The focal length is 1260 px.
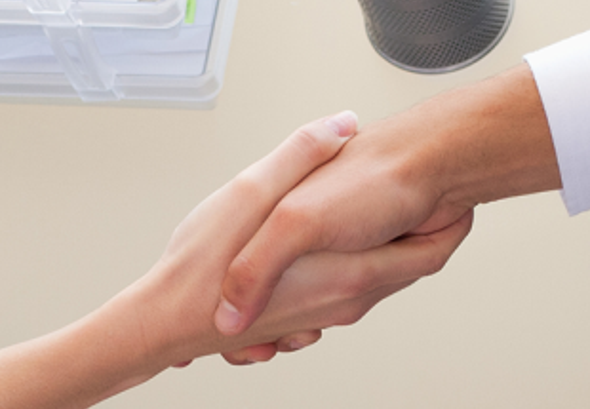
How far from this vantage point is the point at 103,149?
966mm

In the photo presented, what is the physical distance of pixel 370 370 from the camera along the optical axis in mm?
861

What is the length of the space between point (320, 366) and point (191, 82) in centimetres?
24

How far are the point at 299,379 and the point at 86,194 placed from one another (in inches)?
8.8

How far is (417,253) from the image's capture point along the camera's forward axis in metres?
0.84

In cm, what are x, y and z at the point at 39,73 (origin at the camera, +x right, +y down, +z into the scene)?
(-20, -10, 98)

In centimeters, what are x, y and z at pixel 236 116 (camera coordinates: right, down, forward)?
(-4, -7, 96)

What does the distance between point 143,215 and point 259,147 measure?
0.10m

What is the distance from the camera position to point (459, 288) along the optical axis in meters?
0.87

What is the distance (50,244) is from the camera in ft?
3.10

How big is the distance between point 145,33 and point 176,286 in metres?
0.22

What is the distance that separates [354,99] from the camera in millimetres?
938

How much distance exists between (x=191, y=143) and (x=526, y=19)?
264 millimetres

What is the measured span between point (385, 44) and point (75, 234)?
27 centimetres

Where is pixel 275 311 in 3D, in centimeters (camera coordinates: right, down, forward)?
(-1, 7, 85)

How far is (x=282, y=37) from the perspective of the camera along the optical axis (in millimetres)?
971

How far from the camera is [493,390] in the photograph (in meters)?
0.84

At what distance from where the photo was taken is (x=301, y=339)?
0.86m
